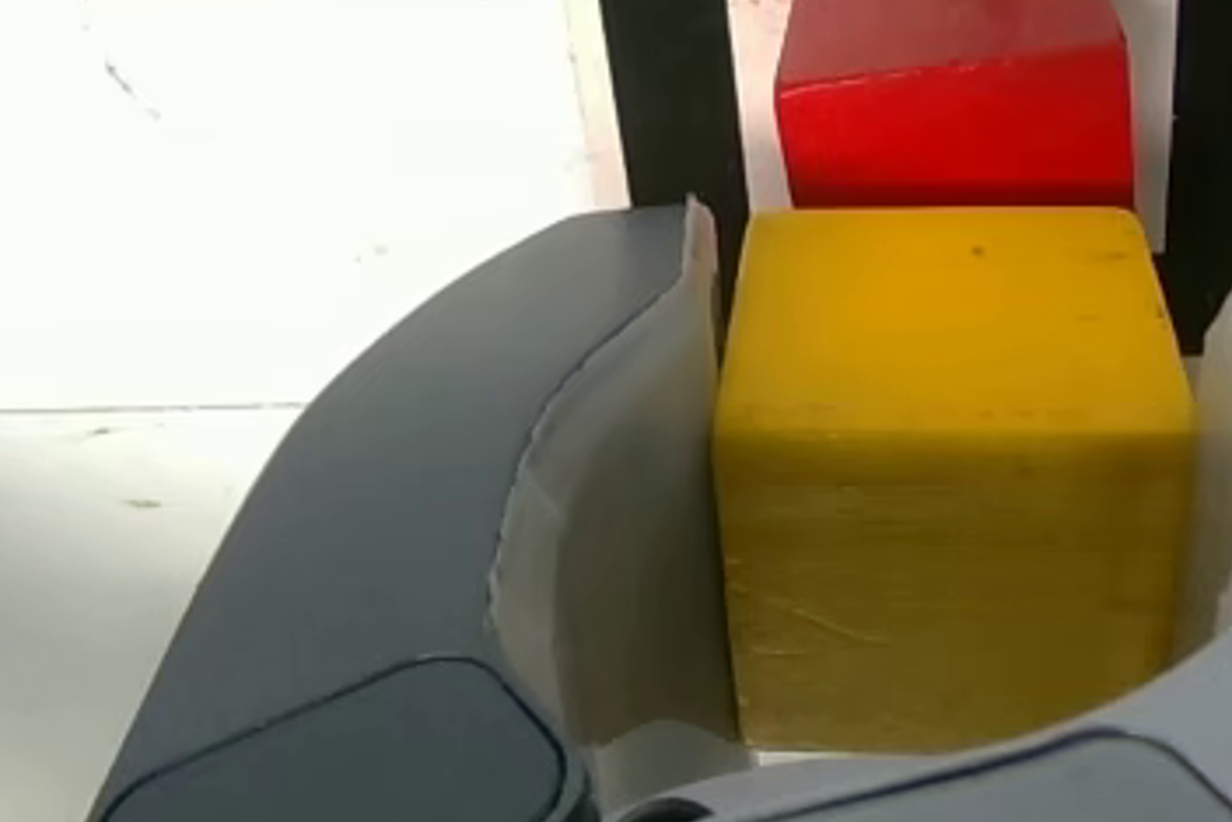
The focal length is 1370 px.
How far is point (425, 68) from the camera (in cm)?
20.2
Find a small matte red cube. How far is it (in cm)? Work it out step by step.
Location: (960, 82)
Endpoints: (778, 76), (1125, 76)
Size in the image = 1125 - 778 = 347 px
True size ≈ 3.8 cm
Depth = focal length * true size / size in the image = 1370 * 3.8 / 347 = 15.0 cm
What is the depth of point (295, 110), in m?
0.208
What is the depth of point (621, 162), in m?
0.206
